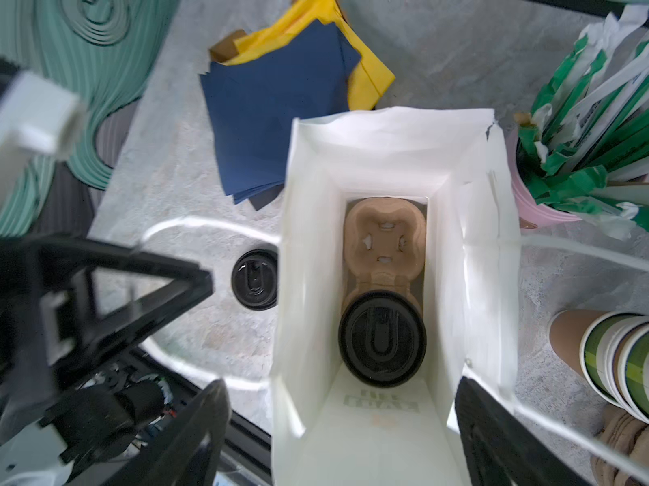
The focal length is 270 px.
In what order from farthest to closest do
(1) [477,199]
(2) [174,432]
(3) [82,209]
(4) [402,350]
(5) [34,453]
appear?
1. (3) [82,209]
2. (5) [34,453]
3. (4) [402,350]
4. (1) [477,199]
5. (2) [174,432]

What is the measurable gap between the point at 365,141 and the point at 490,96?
0.32 metres

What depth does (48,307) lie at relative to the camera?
0.12 metres

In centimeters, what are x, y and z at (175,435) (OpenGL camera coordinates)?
(-3.4, -4.2, -6.6)

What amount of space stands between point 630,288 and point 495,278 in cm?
34.7

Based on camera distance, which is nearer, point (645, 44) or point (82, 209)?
point (645, 44)

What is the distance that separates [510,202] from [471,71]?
0.35 metres

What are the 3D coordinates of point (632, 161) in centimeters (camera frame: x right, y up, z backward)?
(25.6, 6.3, -20.9)

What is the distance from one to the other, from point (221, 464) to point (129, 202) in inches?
17.73

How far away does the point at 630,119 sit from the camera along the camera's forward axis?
0.21 meters

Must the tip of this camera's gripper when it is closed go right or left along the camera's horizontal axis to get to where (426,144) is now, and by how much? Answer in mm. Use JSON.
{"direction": "right", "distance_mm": 62}

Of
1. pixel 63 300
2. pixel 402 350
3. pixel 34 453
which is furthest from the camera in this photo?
pixel 34 453

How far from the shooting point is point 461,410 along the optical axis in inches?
3.72

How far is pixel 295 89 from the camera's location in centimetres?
39.4

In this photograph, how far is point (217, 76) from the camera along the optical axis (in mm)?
413

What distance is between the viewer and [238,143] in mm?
380

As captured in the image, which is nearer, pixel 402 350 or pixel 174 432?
pixel 174 432

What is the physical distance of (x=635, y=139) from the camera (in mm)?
206

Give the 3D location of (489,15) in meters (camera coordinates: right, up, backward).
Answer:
(0.243, 0.314, -0.383)

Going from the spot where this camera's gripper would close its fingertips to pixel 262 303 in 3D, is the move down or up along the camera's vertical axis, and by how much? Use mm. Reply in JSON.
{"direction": "down", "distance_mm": 37}

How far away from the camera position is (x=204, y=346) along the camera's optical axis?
469 mm

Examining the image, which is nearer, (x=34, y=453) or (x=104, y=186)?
(x=34, y=453)

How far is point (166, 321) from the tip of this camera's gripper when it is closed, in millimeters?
115

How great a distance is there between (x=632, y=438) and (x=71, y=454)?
596 millimetres

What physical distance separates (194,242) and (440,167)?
1.385ft

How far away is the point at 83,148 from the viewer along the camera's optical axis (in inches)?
21.00

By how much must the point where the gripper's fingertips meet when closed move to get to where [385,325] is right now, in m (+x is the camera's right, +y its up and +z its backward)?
(0.056, -0.026, -0.172)
